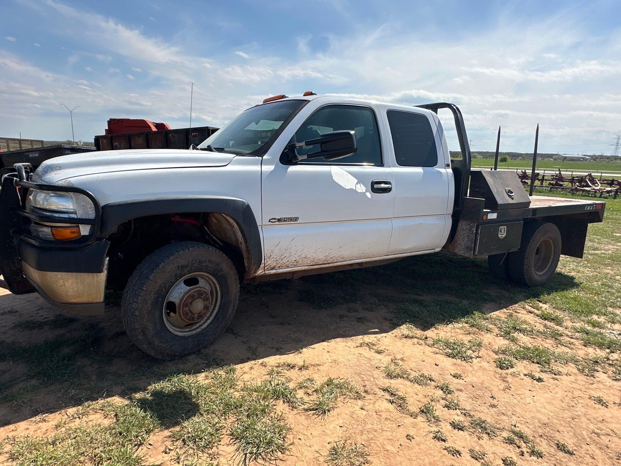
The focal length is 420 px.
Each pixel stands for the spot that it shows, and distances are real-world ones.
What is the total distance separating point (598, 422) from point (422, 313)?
179 centimetres

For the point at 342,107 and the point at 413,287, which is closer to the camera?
the point at 342,107

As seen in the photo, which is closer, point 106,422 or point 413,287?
point 106,422

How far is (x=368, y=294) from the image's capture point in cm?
484

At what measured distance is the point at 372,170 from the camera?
376cm

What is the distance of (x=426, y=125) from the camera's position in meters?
4.35

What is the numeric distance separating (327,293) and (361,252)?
3.57ft

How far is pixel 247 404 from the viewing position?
2545mm

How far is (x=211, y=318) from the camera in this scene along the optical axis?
3.16 metres

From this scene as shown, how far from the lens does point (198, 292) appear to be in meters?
3.02

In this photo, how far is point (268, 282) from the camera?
5039 millimetres

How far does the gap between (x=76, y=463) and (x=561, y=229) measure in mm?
6397

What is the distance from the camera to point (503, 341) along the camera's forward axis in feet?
12.4

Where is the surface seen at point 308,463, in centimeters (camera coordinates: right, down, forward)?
(-1, 118, 214)

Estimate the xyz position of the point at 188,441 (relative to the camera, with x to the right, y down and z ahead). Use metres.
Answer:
(-0.65, 1.10, 2.21)

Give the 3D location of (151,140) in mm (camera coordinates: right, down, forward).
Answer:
(-2721, -1571, 7117)

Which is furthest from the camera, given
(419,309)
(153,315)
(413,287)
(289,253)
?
(413,287)

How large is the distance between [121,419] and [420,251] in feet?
10.1

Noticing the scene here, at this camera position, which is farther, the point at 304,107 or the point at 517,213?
the point at 517,213

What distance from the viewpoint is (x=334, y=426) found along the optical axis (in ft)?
8.00

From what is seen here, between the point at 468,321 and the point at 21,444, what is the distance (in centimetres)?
368

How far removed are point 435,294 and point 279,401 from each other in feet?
9.45

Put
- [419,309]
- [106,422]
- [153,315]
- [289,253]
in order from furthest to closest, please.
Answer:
1. [419,309]
2. [289,253]
3. [153,315]
4. [106,422]
